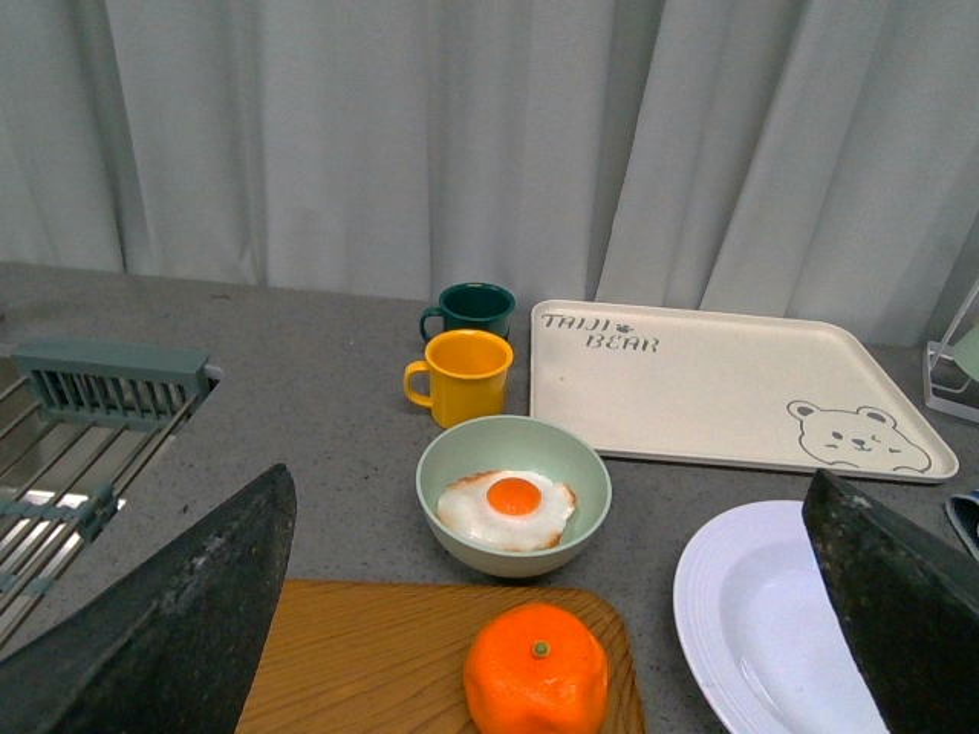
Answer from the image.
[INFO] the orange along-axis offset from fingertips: 4.1in
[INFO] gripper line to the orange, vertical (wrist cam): down: 8.0in
